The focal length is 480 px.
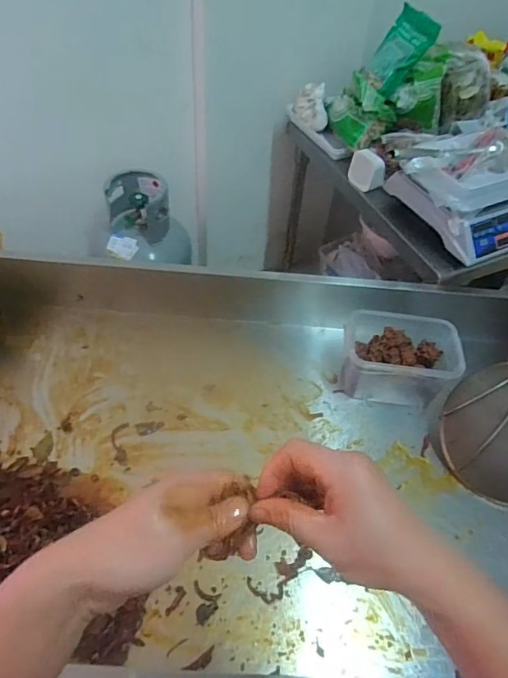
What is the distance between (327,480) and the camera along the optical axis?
0.305 meters

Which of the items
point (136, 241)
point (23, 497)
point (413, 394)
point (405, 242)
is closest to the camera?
point (23, 497)

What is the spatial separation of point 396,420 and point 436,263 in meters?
0.374

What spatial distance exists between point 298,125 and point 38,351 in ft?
2.964

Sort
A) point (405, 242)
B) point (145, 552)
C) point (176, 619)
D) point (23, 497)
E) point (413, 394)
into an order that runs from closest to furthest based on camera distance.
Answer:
point (145, 552) < point (176, 619) < point (23, 497) < point (413, 394) < point (405, 242)

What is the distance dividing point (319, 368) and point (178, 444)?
355 millimetres

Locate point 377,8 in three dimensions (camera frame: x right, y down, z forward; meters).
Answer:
(0.394, -1.057, 1.539)

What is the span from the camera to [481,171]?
1067 millimetres

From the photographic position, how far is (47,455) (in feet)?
2.997

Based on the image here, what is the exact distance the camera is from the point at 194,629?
0.742 metres

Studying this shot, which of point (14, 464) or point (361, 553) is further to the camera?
point (14, 464)

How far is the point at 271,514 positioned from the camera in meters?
0.322

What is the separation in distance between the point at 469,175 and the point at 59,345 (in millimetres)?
971

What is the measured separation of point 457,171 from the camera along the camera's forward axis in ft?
3.431

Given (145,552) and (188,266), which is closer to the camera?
(145,552)

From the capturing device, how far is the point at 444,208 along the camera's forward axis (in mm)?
1024

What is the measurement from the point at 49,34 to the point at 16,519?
132.8cm

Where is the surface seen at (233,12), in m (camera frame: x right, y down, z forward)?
(-0.066, -1.060, 1.569)

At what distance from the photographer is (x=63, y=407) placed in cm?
97.5

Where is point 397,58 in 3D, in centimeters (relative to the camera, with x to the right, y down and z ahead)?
(34.8, -67.7, 116.2)

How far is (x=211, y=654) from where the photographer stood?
0.721 m

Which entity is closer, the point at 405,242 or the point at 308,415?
the point at 308,415

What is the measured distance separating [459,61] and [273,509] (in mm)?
1330
